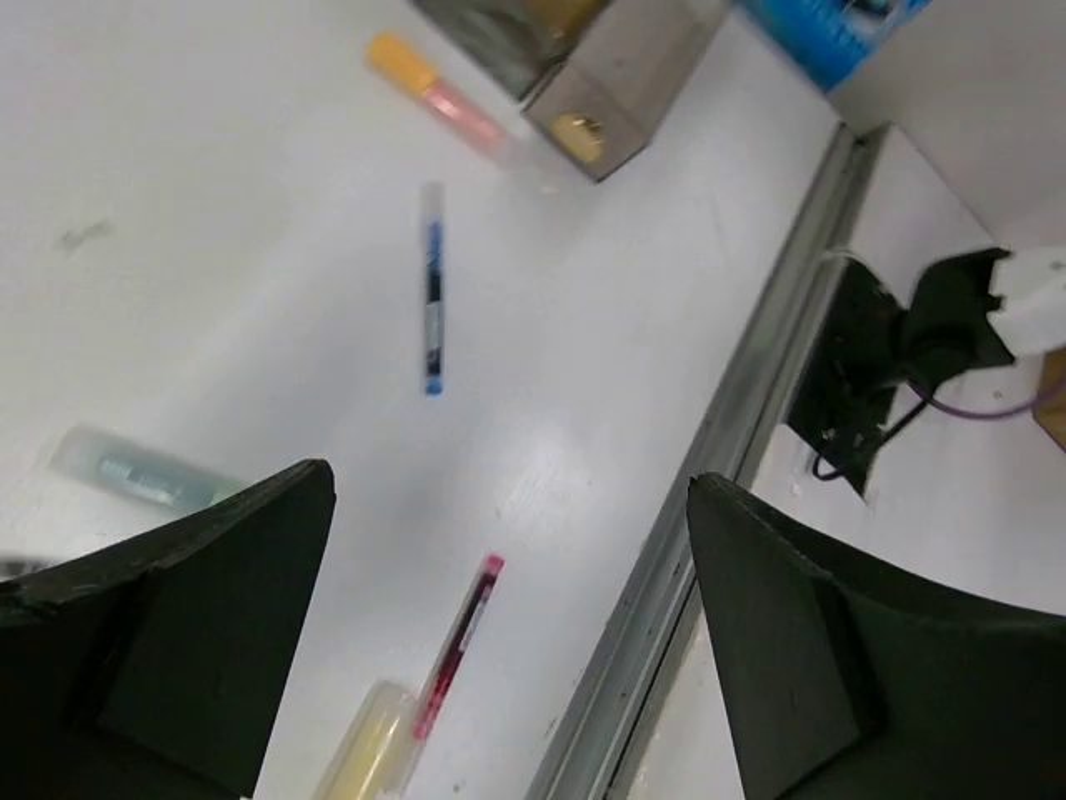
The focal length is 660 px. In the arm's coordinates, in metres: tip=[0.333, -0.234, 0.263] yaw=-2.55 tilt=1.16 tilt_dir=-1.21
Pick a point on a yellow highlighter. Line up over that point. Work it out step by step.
Yellow highlighter: at (390, 54)
Where the gripper would land: (319, 519)
Error right in the image ≈ 0.018 m
Error up in the image ≈ 0.295 m
Image right, in the arm's axes = (cos(yaw), sin(yaw)) = (cos(-2.55), sin(-2.55)) = (-0.830, -0.558)
Image up, in the arm's axes = (-sin(yaw), cos(yaw)) = (0.558, -0.830)
Move = error right × image right + error up × image up = 0.018 × (-0.830, -0.558) + 0.295 × (0.558, -0.830) = (0.150, -0.255) m
Target = tip + move = (0.333, -0.234) + (0.150, -0.255) = (0.483, -0.489) m
Distance to move = √(0.150² + (-0.255)²) = 0.296 m
Lined up already (within 0.02 m)? 0.296 ≥ 0.02, so no
